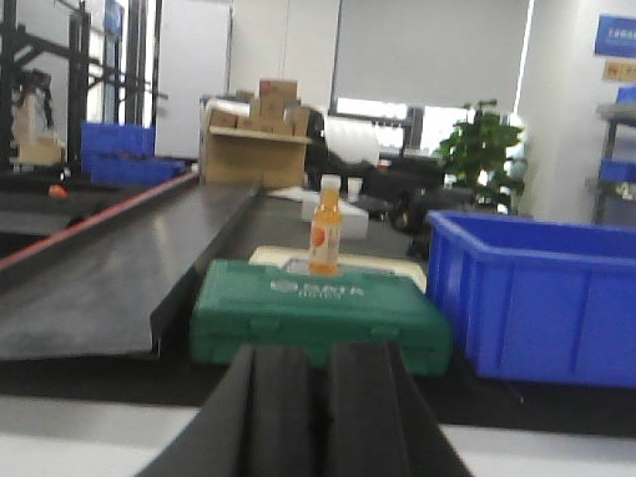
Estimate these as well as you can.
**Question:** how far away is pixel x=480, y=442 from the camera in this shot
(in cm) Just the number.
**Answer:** 73.6

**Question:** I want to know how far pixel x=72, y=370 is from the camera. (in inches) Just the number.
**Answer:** 30.3

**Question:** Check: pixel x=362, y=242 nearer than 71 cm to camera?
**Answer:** no

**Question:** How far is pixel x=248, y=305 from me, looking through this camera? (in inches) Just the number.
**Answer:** 31.4

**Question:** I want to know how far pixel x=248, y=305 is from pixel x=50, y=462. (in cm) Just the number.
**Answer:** 28.5

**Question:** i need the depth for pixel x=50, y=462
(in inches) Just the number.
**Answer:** 24.3

